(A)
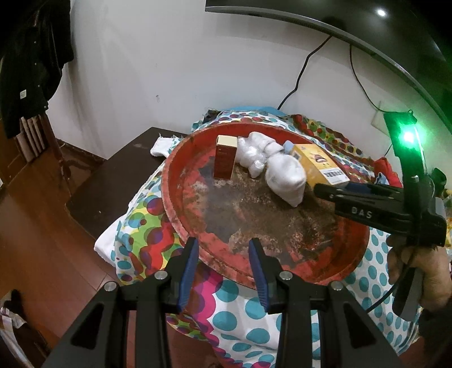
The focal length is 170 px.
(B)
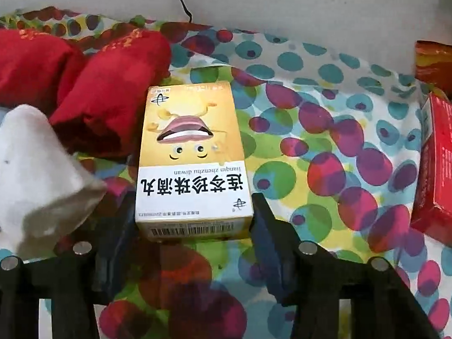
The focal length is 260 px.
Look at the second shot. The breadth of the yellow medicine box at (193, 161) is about 4.9 cm.
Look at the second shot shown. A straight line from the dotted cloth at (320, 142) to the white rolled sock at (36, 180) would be 15.8 cm long.
